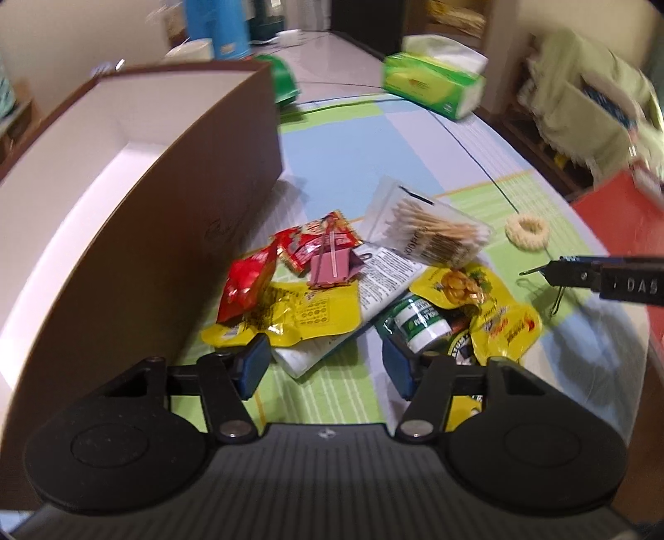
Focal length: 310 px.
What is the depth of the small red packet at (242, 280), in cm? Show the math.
Physical span ≈ 2.4 cm
Edges: (228, 275), (264, 289)
Apparent span = √((264 - 228)² + (289 - 275)²) = 39 px
Depth = focal length · physical span / apparent span = 310 · 2.4 / 39 = 19.1 cm
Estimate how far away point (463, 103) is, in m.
0.358
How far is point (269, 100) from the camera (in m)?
0.215
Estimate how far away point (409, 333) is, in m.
0.193
